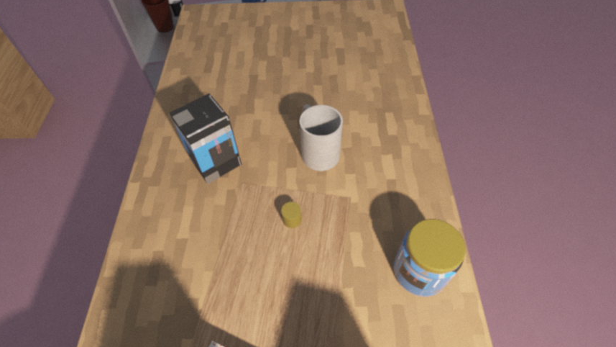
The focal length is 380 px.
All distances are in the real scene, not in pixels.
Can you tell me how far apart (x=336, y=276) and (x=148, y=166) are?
418 millimetres

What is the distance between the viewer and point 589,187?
1607mm

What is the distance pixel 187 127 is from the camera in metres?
0.618

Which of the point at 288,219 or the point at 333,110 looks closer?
the point at 288,219

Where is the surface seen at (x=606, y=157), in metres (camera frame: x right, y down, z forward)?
(1.298, -0.070, 1.692)

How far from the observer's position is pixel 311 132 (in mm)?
741

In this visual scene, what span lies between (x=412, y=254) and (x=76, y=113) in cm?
193.9

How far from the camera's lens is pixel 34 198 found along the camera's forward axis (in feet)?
5.339

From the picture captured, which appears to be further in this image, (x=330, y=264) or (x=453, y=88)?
(x=453, y=88)

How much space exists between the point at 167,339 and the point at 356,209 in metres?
0.365

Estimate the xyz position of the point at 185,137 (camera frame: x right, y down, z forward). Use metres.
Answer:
(-0.204, -0.059, 0.635)

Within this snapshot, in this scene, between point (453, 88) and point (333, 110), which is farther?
point (453, 88)

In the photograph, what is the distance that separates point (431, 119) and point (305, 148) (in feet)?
0.947

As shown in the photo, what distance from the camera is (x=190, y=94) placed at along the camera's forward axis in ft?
2.808

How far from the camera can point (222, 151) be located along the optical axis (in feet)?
2.235

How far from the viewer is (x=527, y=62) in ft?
6.728

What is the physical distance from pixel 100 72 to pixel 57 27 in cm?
56.7

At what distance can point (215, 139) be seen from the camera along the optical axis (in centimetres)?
65.0

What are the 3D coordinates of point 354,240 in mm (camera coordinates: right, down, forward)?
(79, 112, 650)

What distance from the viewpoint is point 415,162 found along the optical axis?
2.425 ft

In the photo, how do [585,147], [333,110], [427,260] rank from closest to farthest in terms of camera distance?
[427,260]
[333,110]
[585,147]

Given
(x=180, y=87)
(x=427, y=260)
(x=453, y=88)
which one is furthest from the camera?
(x=453, y=88)

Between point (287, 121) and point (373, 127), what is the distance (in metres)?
0.179
